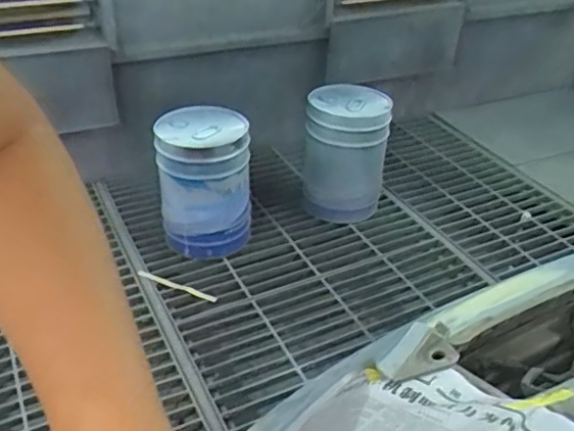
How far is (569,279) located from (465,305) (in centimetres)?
18.0

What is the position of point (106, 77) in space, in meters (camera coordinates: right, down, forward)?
(-0.534, -0.410, 1.743)

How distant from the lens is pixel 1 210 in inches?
13.32

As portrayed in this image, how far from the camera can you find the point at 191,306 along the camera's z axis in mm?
1597

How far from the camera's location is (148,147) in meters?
1.932

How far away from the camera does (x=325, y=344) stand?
1.532 meters

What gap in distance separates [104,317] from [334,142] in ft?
4.818

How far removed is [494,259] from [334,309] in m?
0.613

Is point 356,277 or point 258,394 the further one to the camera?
point 356,277

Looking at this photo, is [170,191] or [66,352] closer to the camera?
[66,352]

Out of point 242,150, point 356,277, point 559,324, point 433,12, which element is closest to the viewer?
point 559,324

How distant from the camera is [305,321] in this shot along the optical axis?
5.301 feet

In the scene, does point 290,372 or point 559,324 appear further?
point 290,372

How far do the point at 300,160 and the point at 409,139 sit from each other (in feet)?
1.691

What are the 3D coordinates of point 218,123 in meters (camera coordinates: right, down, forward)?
(-0.195, -0.262, 1.669)

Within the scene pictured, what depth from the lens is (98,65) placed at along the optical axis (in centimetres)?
173.5

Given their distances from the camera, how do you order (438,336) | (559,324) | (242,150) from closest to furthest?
1. (438,336)
2. (559,324)
3. (242,150)

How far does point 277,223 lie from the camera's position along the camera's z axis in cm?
187.1

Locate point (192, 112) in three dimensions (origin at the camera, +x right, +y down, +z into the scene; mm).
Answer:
(-266, -289, 1656)

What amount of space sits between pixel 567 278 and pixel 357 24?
5.027ft

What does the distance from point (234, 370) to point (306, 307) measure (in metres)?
0.268

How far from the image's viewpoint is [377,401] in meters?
0.485

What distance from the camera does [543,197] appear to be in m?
2.120
